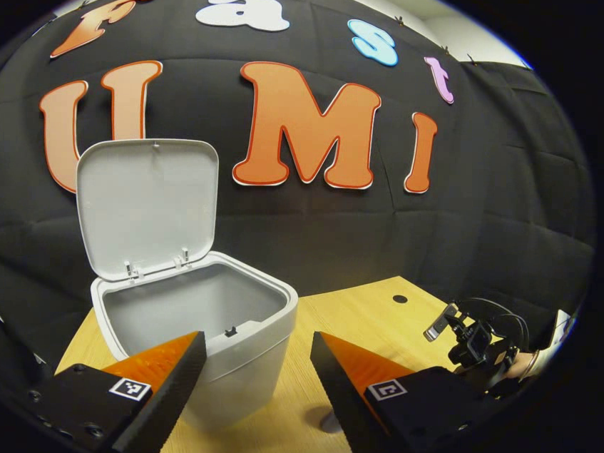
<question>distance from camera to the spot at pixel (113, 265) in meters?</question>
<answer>approximately 0.220 m</answer>
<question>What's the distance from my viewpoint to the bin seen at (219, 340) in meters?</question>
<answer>approximately 0.168 m</answer>
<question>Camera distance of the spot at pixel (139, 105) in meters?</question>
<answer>approximately 0.281 m</answer>
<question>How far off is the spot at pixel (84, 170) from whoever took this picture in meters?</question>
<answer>approximately 0.157 m</answer>
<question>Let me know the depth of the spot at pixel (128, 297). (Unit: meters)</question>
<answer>approximately 0.239 m</answer>
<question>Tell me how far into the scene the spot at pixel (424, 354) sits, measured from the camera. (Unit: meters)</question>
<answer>approximately 0.456 m</answer>
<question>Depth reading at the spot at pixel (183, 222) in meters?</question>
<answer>approximately 0.301 m</answer>
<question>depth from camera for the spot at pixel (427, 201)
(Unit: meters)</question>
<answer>approximately 0.760 m</answer>
